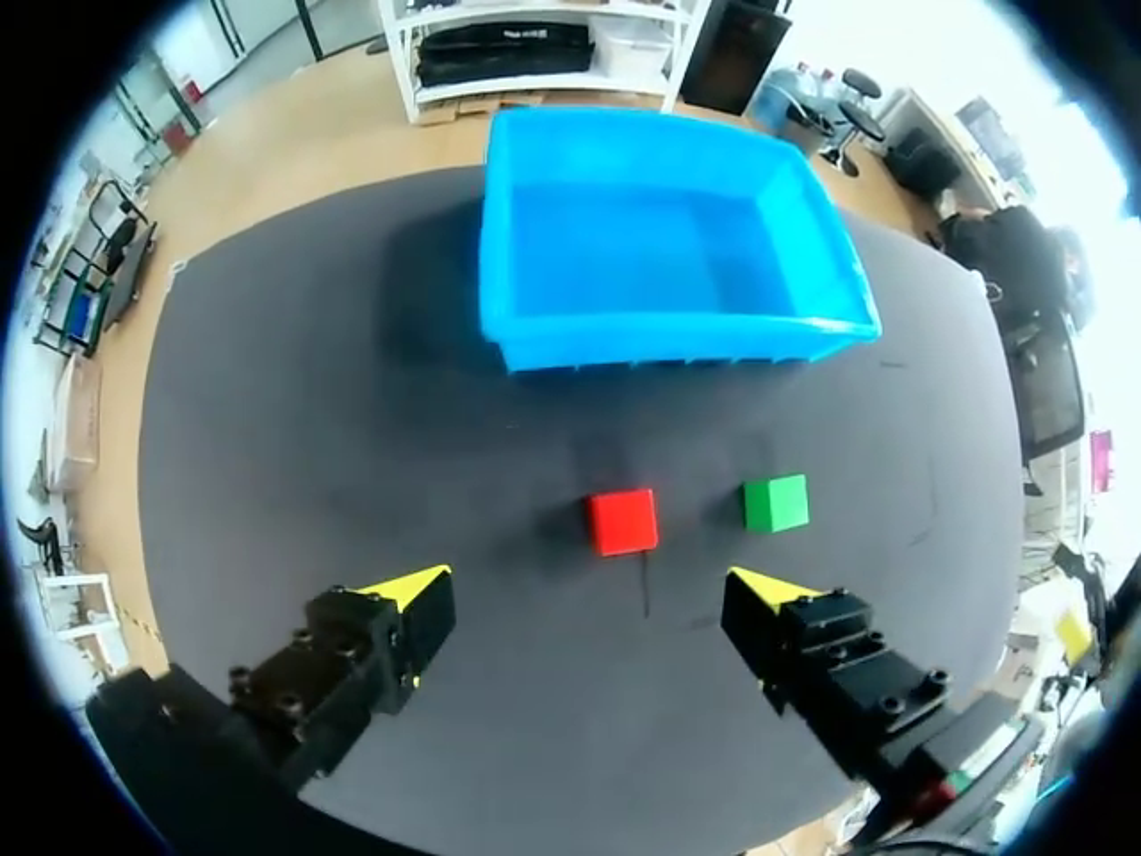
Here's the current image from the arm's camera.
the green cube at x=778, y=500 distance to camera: 7 inches.
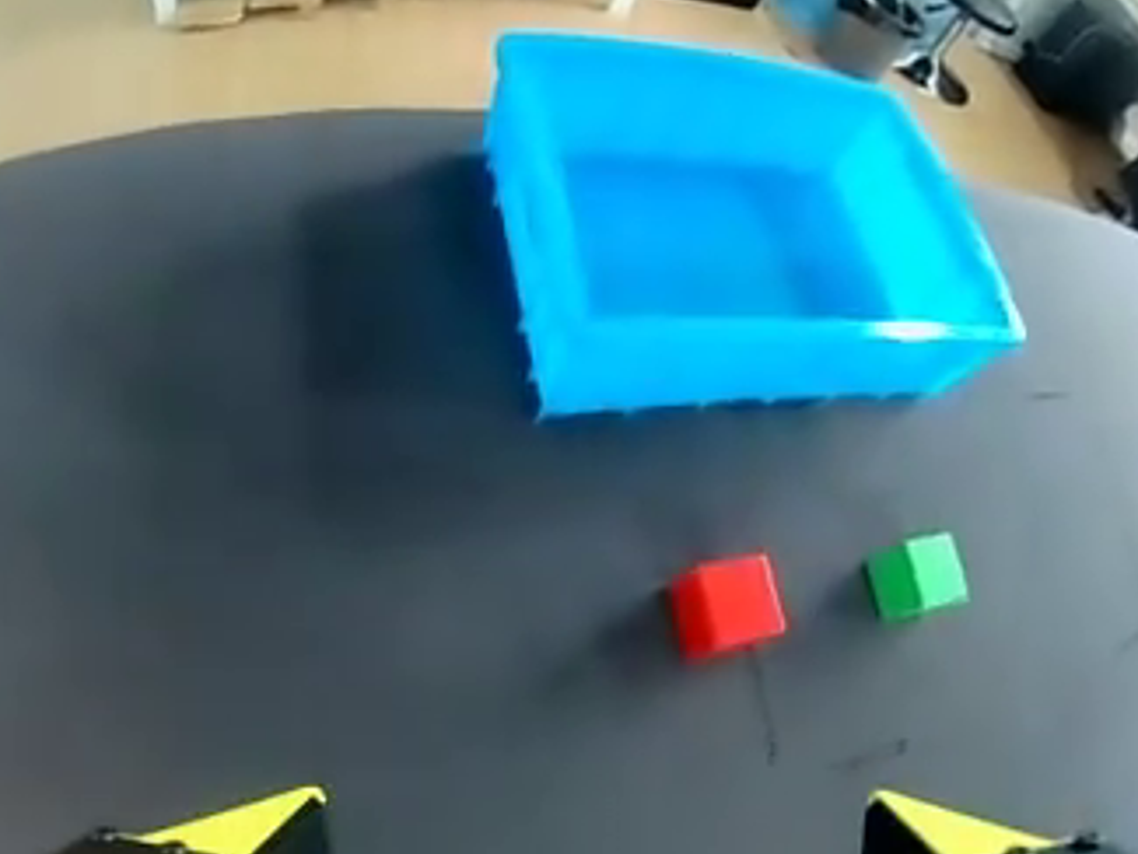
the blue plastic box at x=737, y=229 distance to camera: 14 inches.
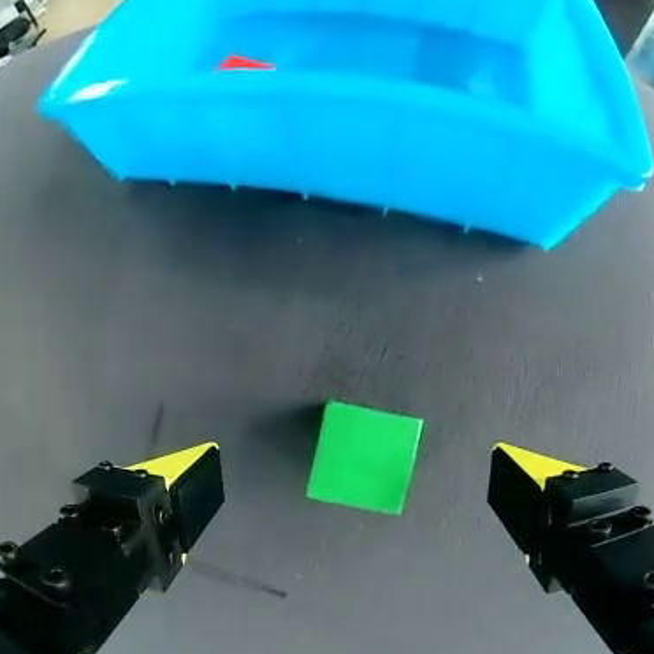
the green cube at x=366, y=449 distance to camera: 4 inches.
